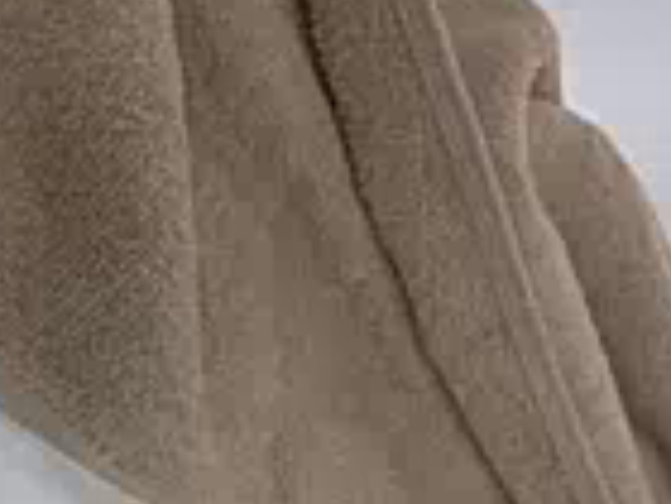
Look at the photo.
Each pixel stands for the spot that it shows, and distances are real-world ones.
Q: How far does pixel <7, 36> sit from pixel <313, 2>? Tell me briefly.
A: About 9.7 cm apart.
Q: How far does pixel <639, 117> sit from pixel <146, 372>? Tell me briefly.
A: About 27.4 cm apart.
Q: How far does pixel <218, 156> sit from pixel <567, 170>? Tell me briefly.
A: About 14.5 cm apart.
Q: Camera distance of pixel <146, 372>? Tell me briefly.
A: Somewhere near 23.8 cm.
Q: Depth reading at pixel <313, 2>? Tell me briefly.
A: Roughly 28.6 cm.
Q: Quick one: how much further out is pixel <567, 170> than pixel <218, 156>? Tell me briefly.
A: 9.8 cm more distance.
Q: How far off is pixel <639, 117> from whoever took this picture? Tell me briefly.
A: Around 44.2 cm.
Q: Is pixel <7, 36> more remote from the camera than pixel <218, 429>? (Y/N)
A: N
